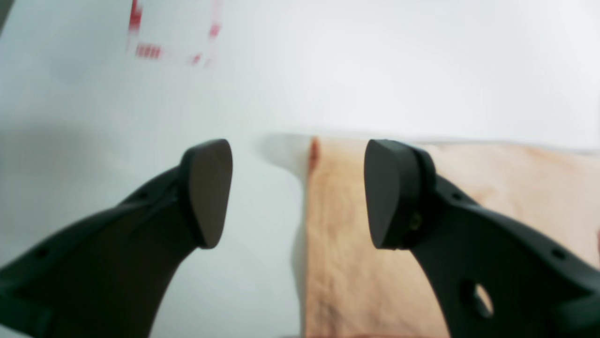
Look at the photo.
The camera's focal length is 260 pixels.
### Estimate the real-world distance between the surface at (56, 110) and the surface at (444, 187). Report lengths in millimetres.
317 millimetres

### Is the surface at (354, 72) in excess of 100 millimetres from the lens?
yep

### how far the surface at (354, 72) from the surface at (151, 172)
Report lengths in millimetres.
224 millimetres

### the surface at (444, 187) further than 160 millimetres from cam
nope

